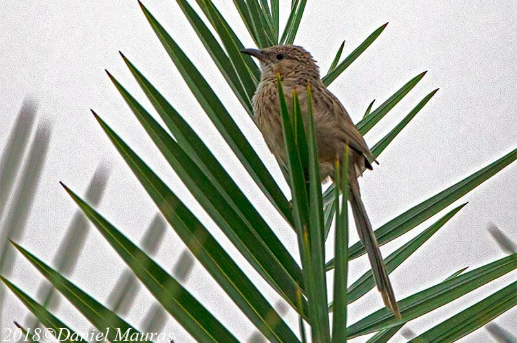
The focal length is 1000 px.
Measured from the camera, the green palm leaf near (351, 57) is 71.3 cm away.
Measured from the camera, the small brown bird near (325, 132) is 85.8 cm away.
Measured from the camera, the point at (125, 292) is 38.0 cm away.
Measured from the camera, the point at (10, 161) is 37.0 cm away.
